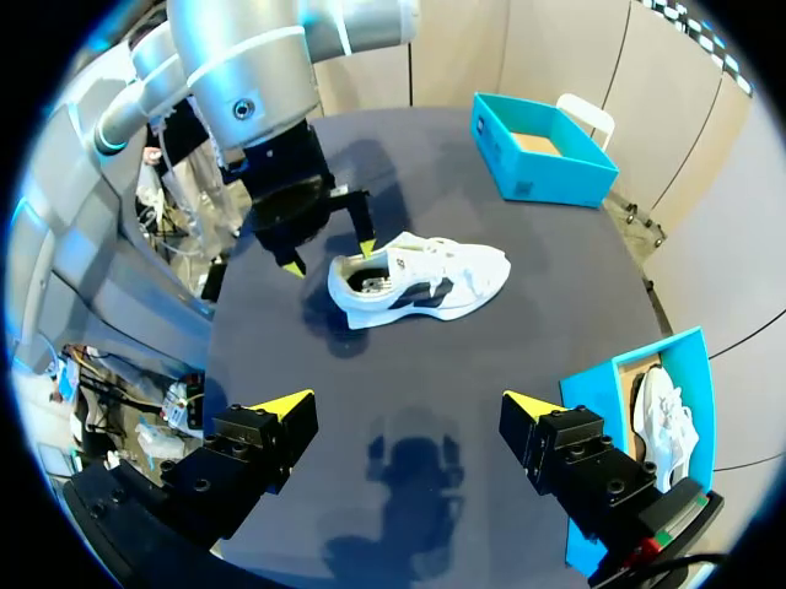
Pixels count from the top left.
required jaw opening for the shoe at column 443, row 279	117 mm
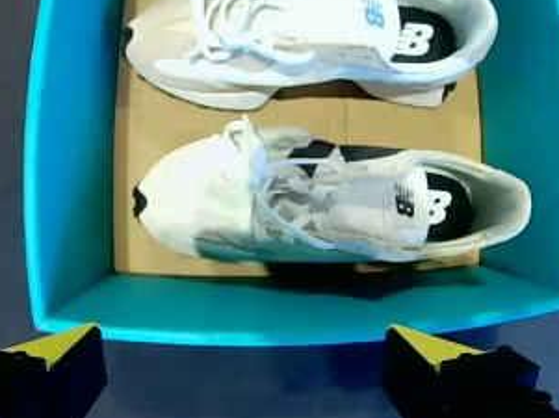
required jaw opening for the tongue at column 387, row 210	39 mm
